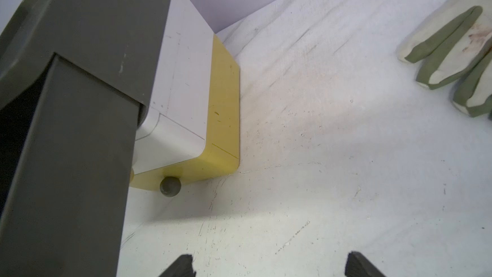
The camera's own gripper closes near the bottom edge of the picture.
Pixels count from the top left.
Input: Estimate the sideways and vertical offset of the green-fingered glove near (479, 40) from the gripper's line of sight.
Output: right: 22 centimeters, up: 10 centimeters
